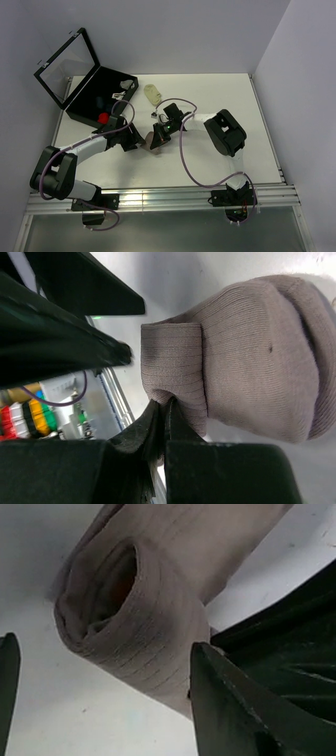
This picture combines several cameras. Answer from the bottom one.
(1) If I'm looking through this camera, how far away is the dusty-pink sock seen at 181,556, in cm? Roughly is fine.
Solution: It's roughly 20 centimetres from the lens.
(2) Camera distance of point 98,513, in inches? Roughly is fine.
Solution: It's about 7 inches away.
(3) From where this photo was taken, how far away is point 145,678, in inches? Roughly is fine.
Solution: Approximately 7 inches.
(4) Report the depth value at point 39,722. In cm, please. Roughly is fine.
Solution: I'd estimate 20 centimetres.
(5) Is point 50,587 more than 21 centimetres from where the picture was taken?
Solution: No.
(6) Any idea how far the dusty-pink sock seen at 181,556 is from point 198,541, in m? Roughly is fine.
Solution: Estimated: 0.01 metres.
